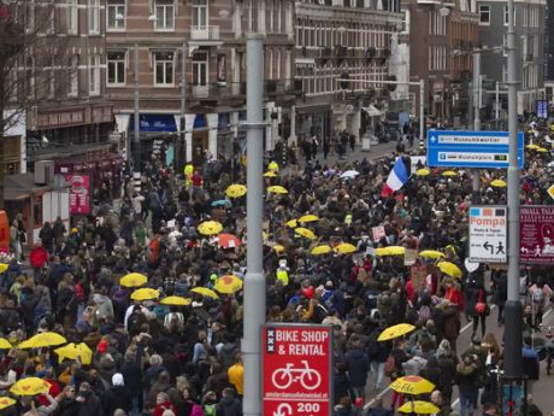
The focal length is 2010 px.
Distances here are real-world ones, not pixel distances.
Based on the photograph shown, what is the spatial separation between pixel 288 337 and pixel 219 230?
113 ft

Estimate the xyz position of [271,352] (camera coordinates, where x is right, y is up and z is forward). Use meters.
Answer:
(-0.04, -1.05, 14.55)

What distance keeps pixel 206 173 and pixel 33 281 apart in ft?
116

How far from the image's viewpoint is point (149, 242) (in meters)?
49.4

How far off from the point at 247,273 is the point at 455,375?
15.9m

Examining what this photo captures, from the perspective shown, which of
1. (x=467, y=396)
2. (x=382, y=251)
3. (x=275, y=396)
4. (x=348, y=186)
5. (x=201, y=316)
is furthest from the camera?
(x=348, y=186)

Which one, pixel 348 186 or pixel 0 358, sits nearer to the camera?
pixel 0 358

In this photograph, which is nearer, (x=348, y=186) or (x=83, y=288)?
(x=83, y=288)

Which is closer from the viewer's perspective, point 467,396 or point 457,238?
point 467,396

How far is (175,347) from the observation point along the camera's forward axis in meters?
30.9

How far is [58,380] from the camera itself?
28.9m

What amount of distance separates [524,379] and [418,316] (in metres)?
9.09

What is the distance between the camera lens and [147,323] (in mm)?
32577

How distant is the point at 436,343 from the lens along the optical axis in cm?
3292

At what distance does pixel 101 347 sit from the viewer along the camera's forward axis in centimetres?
3046

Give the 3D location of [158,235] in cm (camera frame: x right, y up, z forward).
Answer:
(-310, -72, 5242)

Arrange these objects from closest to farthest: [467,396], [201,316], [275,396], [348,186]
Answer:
[275,396] → [467,396] → [201,316] → [348,186]

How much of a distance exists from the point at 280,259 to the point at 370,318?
9.04 metres

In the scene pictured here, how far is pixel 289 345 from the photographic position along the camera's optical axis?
14520 millimetres

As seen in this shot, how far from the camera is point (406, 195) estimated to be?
62748mm

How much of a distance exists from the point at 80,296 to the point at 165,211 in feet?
70.0

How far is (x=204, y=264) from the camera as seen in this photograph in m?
42.3

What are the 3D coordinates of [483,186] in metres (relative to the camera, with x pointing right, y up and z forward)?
(6.44, 0.67, 62.99)
